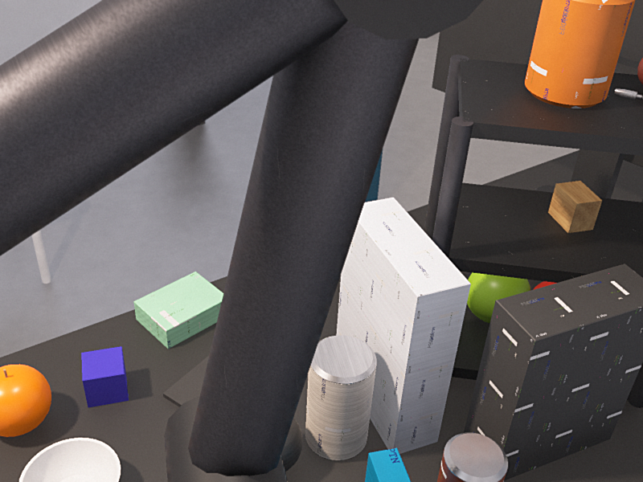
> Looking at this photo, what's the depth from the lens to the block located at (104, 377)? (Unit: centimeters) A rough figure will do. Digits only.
78
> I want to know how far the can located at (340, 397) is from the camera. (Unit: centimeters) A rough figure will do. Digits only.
70
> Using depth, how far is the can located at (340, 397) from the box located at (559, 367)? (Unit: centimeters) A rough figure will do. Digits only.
20
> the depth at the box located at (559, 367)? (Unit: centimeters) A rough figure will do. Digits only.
66
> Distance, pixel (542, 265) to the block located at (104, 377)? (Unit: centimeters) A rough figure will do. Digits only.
48
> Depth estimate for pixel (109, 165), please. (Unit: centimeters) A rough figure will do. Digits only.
31
